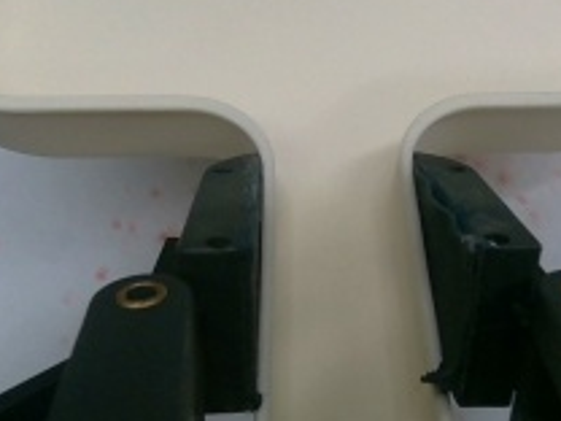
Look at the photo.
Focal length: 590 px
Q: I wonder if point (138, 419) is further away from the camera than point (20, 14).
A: no
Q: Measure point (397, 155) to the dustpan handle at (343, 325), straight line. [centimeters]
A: 3.0
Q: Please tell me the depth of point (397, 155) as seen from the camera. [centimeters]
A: 9.9
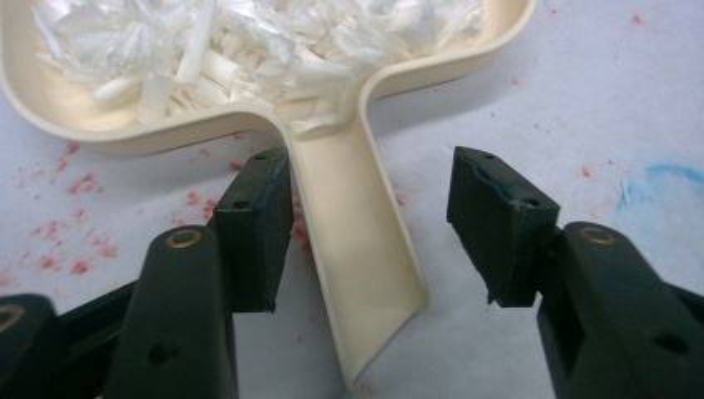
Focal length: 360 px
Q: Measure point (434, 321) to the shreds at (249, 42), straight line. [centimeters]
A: 10.3
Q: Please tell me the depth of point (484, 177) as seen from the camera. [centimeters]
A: 8.5
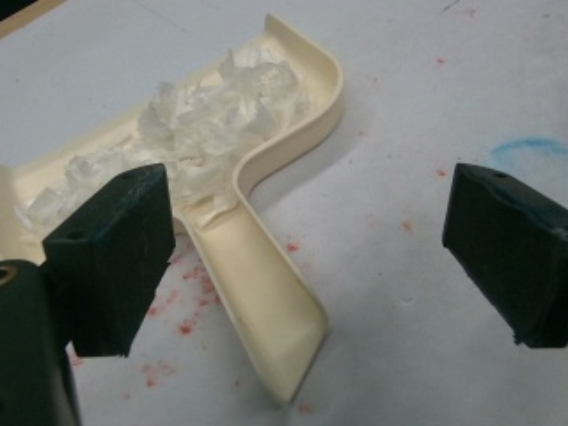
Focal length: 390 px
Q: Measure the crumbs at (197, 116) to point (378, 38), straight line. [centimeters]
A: 11.6
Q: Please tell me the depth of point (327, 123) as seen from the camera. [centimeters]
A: 17.3
